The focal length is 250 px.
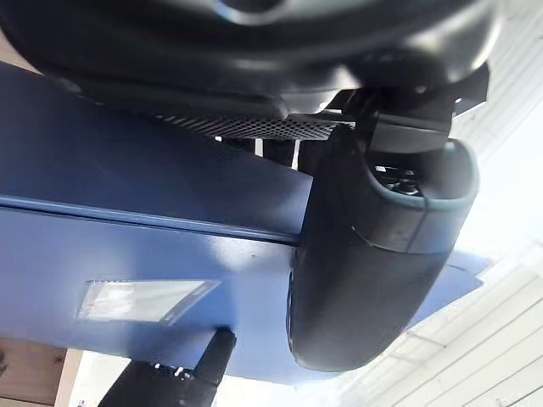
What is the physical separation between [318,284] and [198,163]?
0.07m

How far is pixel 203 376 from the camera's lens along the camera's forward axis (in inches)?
6.61

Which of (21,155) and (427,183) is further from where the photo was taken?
(21,155)

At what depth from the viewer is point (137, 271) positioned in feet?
0.34

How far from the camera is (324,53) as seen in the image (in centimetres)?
4.2

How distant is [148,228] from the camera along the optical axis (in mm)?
89

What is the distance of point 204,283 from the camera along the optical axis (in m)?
0.12

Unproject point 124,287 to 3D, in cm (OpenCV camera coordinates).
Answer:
(-7.0, 3.1, 11.3)

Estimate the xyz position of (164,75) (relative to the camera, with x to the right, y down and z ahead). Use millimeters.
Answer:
(-21, -26, 46)

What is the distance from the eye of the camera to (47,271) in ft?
0.32

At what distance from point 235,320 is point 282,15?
6.09 inches

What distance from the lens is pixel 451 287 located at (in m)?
0.14

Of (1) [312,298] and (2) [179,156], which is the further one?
(2) [179,156]

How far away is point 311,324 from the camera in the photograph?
0.07 metres

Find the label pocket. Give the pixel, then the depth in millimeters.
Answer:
[139,300], 126 millimeters

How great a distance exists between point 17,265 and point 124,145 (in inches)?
2.37

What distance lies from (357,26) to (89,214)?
86mm

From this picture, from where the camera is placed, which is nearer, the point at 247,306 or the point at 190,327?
the point at 247,306
